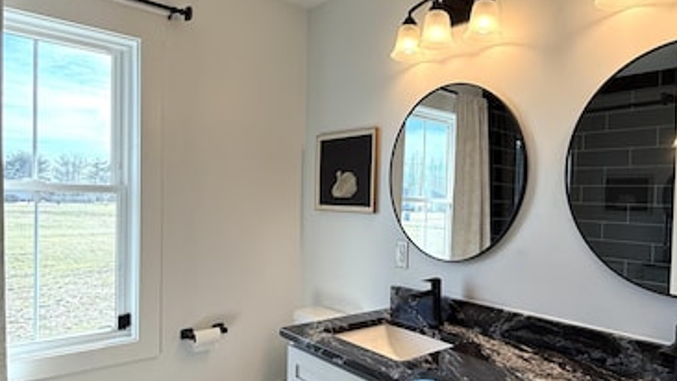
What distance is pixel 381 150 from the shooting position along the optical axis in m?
2.29

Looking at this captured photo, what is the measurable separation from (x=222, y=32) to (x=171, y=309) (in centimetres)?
137

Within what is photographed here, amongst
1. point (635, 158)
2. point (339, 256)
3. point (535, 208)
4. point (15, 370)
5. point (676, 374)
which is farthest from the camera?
point (339, 256)

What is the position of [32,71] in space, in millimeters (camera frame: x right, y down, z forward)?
(-1182, -467, 2232)

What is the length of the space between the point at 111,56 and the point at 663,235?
7.74 feet

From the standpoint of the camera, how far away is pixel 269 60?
2703 millimetres

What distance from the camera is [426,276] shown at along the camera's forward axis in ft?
6.65

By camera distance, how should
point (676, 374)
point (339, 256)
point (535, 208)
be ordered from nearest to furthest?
point (676, 374) < point (535, 208) < point (339, 256)

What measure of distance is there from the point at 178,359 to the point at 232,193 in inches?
33.1

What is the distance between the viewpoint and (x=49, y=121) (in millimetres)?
2267

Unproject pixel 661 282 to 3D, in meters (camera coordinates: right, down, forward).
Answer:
(0.94, 0.27, 1.22)

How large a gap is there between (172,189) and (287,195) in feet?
1.96

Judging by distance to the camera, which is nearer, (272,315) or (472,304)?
(472,304)

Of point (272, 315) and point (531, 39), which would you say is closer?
point (531, 39)

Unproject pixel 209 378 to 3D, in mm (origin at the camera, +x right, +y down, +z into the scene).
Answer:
(-617, 949, 2529)

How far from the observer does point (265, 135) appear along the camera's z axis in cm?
270

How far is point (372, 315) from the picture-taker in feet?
6.62

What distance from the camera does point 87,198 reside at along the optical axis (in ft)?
7.68

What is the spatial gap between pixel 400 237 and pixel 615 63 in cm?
116

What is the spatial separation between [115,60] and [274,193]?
3.04ft

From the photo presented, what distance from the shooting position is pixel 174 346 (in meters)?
2.44

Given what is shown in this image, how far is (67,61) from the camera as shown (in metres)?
2.31

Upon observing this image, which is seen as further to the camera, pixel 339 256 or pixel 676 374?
pixel 339 256
